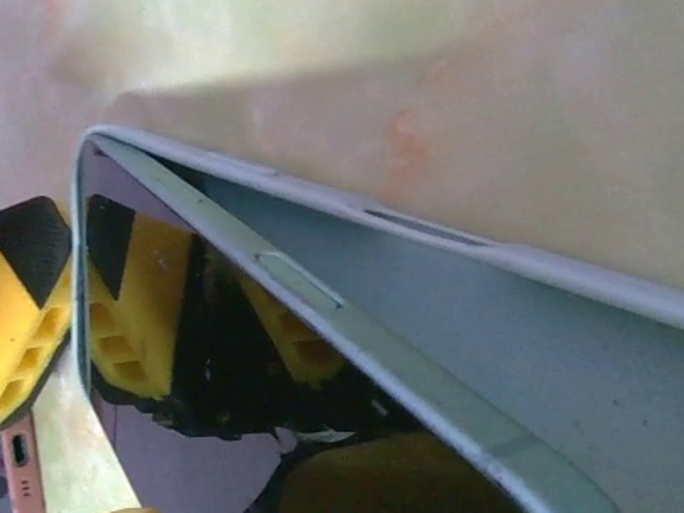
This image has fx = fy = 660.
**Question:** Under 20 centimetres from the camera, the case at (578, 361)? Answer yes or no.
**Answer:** yes

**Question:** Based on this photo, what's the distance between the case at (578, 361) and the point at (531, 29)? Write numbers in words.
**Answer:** five centimetres

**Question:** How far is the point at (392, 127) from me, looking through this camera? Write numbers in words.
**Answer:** eleven centimetres

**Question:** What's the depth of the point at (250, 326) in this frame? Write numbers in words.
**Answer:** nine centimetres

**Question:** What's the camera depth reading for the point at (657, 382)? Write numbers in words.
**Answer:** nine centimetres

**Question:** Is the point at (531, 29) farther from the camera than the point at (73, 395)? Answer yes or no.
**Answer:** no

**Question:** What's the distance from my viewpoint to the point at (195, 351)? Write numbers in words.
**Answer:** eleven centimetres

